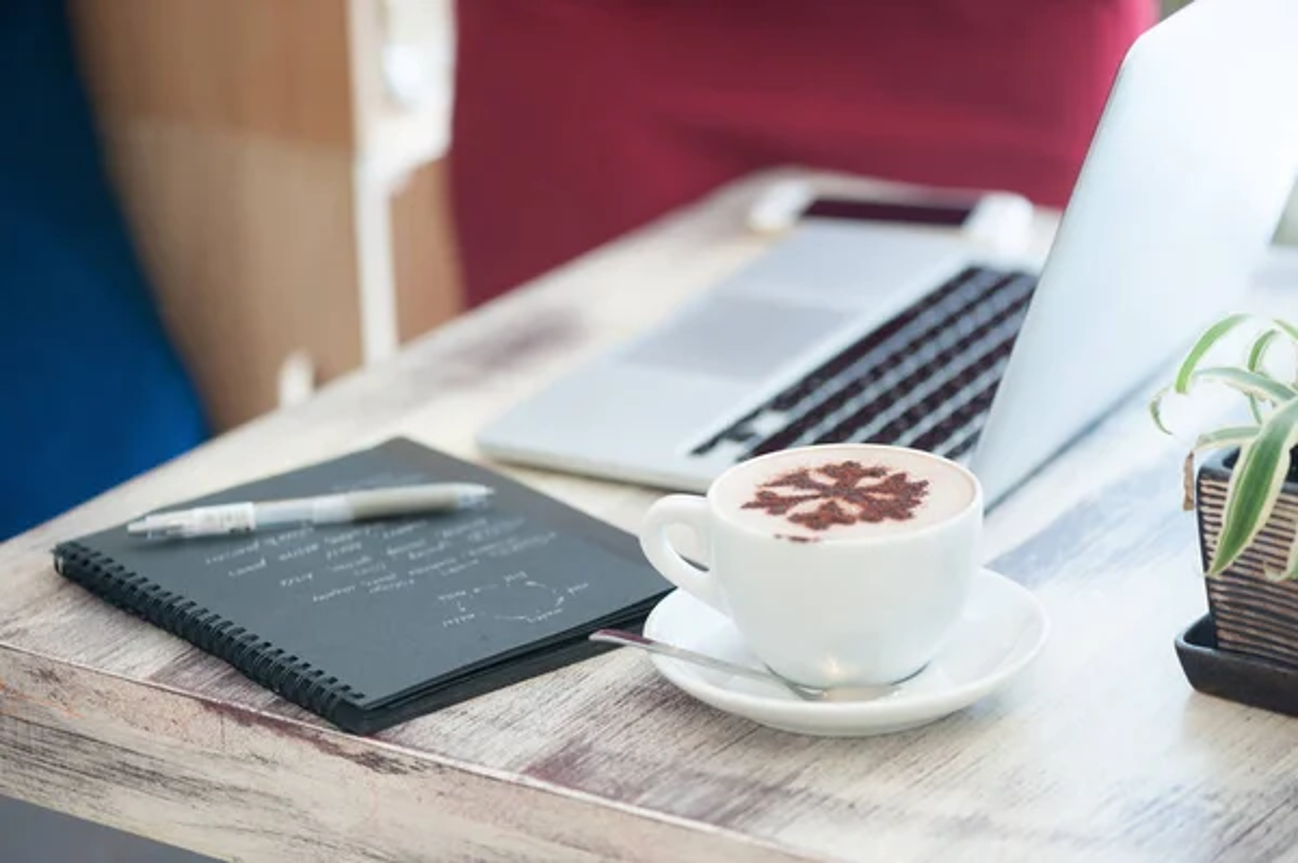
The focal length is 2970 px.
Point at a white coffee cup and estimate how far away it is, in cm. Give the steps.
Location: (836, 565)
Opposite edges: (641, 543), (974, 569)
Apparent size = √((974 − 641)² + (569 − 543)²) = 334 px
True size ≈ 11.6 cm
Depth = focal length × true size / apparent size = 2970 × 11.6 / 334 = 103.1 cm
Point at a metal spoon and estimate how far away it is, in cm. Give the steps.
Location: (732, 667)
Opposite edges: (591, 634), (892, 691)
Apparent size = √((892 − 591)² + (691 − 634)²) = 306 px
True size ≈ 11.2 cm
Depth = focal length × true size / apparent size = 2970 × 11.2 / 306 = 108.7 cm
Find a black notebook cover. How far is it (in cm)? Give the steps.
Location: (383, 591)
Opposite edges: (68, 578), (669, 587)
Apparent size = √((669 − 68)² + (587 − 578)²) = 601 px
True size ≈ 23.3 cm
Depth = focal length × true size / apparent size = 2970 × 23.3 / 601 = 115.1 cm
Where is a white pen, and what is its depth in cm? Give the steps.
Location: (312, 509)
Opposite edges: (126, 526), (489, 492)
Apparent size = √((489 − 126)² + (526 − 492)²) = 365 px
True size ≈ 15.0 cm
Depth = focal length × true size / apparent size = 2970 × 15.0 / 365 = 122.1 cm
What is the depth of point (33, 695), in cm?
113.6
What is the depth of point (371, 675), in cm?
107.6
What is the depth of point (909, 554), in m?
1.020
